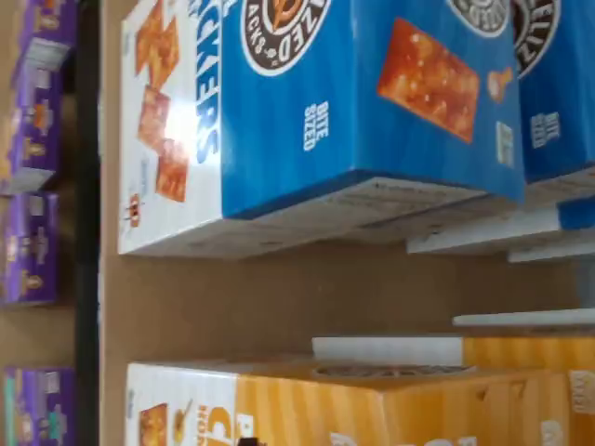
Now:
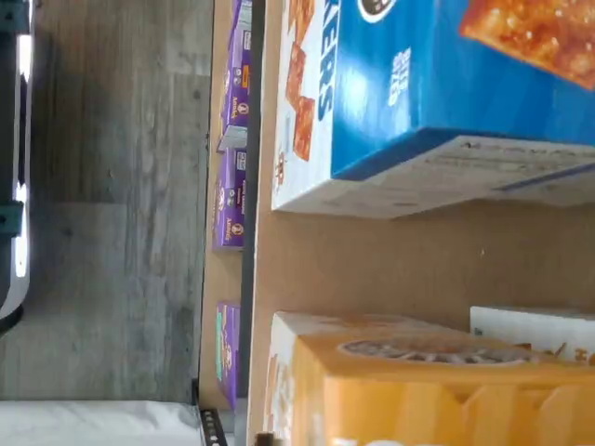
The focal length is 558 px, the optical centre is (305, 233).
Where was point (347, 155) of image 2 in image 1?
[247, 195]
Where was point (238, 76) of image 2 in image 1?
[30, 115]
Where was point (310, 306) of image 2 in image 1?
[164, 352]
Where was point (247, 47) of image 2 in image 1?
[43, 85]
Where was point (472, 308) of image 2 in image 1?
[315, 339]
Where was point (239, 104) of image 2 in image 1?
[32, 145]
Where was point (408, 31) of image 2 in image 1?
[322, 86]
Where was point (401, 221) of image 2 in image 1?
[248, 261]
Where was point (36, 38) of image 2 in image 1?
out of view
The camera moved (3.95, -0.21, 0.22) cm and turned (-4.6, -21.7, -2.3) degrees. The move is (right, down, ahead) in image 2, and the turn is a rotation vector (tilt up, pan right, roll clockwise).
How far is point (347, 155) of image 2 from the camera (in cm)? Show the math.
In image 1: (247, 195)
Lens distortion: small
Corrected for the turn = (247, 195) rotated by (4.6, 21.7, 2.3) degrees = (466, 149)
Disparity in x = 466 - 347 = 119 px
Pixels from centre = 466 - 305 = 161 px
Depth = (focal length * move right - pixels from centre * move ahead) / disparity = (558 * 3.95 - 161 * 0.22) / 119 = (2204.1 - 35.42) / 119 = 2168.68 / 119 = 18.2 cm
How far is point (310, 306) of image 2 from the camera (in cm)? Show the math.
In image 1: (164, 352)
Lens distortion: small
Corrected for the turn = (164, 352) rotated by (4.6, 21.7, 2.3) degrees = (376, 302)
Disparity in x = 376 - 310 = 66 px
Pixels from centre = 376 - 305 = 71 px
Depth = (focal length * move right - pixels from centre * move ahead) / disparity = (558 * 3.95 - 71 * 0.22) / 66 = (2204.1 - 15.62) / 66 = 2188.48 / 66 = 33.2 cm
